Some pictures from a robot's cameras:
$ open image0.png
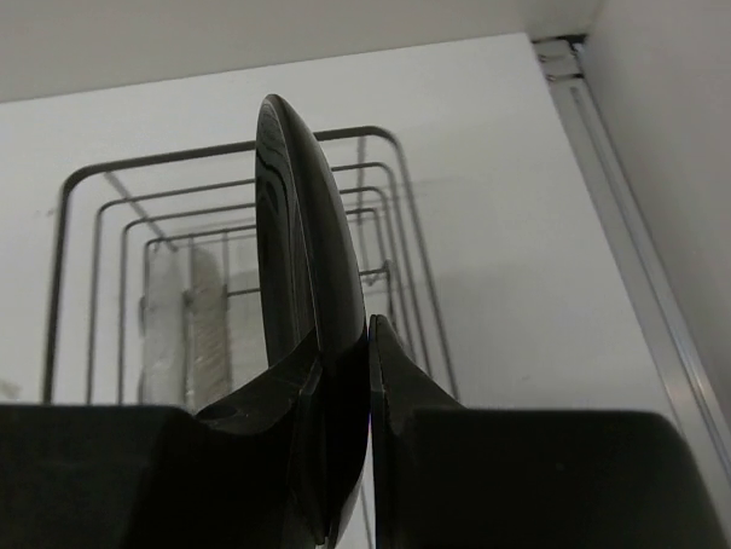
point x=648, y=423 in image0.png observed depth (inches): 1.4
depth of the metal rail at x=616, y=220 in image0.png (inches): 18.2
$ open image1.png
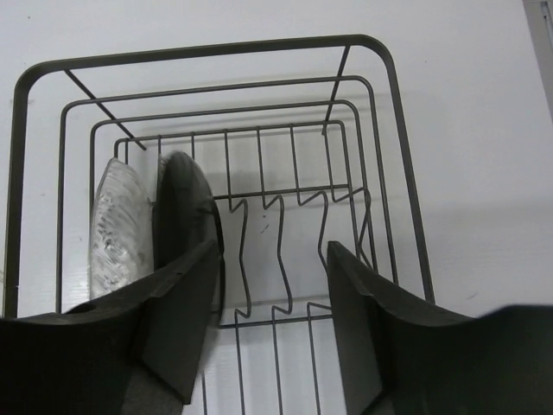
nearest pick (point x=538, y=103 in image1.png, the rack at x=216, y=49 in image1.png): rack at x=216, y=49 in image1.png
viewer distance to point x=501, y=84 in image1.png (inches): 13.3
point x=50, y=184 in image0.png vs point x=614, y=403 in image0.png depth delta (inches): 3.2
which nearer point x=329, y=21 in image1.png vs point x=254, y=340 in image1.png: point x=254, y=340 in image1.png
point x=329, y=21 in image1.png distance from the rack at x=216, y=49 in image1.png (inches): 7.2
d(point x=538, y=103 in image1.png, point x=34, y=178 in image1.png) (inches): 19.7
